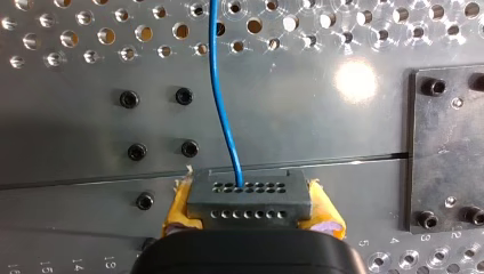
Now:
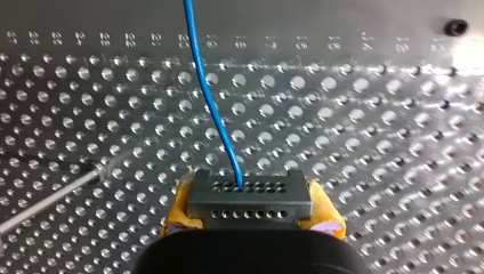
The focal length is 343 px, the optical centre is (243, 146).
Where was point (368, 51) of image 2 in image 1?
[82, 272]
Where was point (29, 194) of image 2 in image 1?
out of view
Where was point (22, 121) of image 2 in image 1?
out of view
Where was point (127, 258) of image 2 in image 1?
out of view
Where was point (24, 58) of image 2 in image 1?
out of view
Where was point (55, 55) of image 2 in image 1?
out of view
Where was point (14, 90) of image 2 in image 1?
out of view
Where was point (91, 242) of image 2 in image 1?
out of view
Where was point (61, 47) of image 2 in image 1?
out of view
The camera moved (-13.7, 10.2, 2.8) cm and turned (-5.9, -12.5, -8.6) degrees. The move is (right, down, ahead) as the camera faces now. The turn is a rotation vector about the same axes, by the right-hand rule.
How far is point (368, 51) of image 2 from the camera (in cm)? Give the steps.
Same point in image 1: (82, 272)
Lens distortion: small
With the camera's turn undone = (82, 272) rotated by (5.9, 12.5, 8.6) degrees = (156, 208)
Parallax in x = 156 − 368 = -212 px
Pixels from centre = 156 − 243 = -87 px
Depth = (focal length × move right − pixels from centre × move ahead) / parallax = (343 × (-13.7) − (-87) × 2.8) / (-212) = (-4699.1 − (-243.6)) / (-212) = -4455.5 / (-212) = 21.0 cm
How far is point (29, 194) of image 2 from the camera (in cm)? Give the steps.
Same point in image 1: out of view, so can't triangulate
Depth ≈ 31.1 cm
